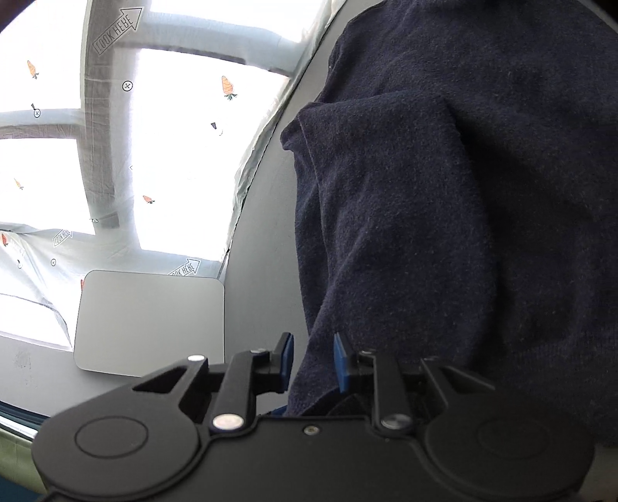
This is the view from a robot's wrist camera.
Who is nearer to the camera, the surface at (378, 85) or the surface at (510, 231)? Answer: surface at (510, 231)
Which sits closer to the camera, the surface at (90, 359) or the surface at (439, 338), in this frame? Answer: surface at (439, 338)
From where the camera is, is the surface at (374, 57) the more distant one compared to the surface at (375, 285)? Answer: yes
